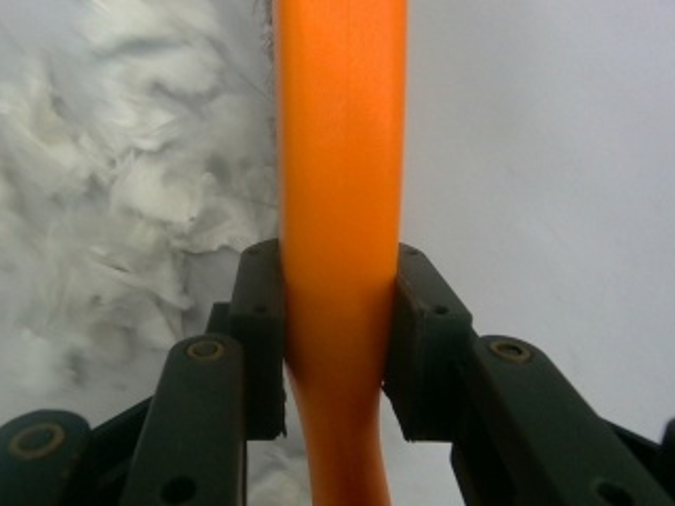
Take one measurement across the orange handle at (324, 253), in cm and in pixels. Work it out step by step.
Physical size ≈ 2.2 cm
Endpoints: (281, 253), (397, 253)
Size in the image = 397 − 281 = 116 px
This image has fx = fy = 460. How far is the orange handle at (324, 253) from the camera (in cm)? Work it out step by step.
Distance = focal length × physical size / size in the image = 460 × 2.2 / 116 = 8.7 cm
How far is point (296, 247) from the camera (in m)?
0.087
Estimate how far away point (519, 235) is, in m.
0.165
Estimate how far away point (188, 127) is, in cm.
16.6
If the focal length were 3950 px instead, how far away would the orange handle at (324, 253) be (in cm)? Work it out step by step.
Distance = focal length × physical size / size in the image = 3950 × 2.2 / 116 = 74.9 cm
